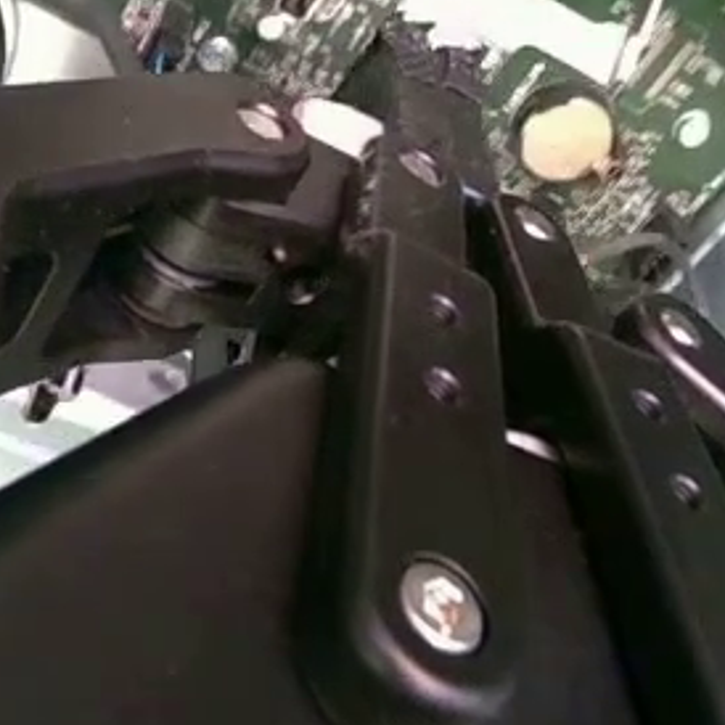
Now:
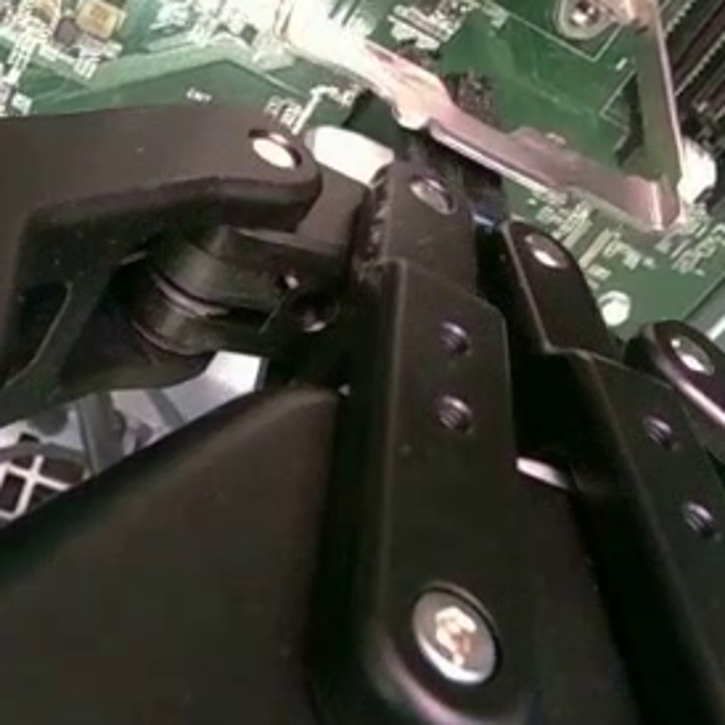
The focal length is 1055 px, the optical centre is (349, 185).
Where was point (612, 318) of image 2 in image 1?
[692, 139]
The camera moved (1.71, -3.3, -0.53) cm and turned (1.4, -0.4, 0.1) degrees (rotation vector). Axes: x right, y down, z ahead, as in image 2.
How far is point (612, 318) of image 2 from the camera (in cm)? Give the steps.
Same point in image 1: (692, 139)
Lens distortion: small
With the camera's turn undone = (692, 139) rotated by (-1.4, 0.4, -0.1) degrees = (700, 164)
Shift in y = 164 - 318 = -154 px
Pixels from centre = 164 - 185 = -21 px
Depth = (focal length * move down - pixels from centre * move ahead) / shift = (1055 * (-3.3) - (-21) * (-0.53)) / (-154) = (-3481.5 - 11.13) / (-154) = -3492.63 / (-154) = 22.7 cm
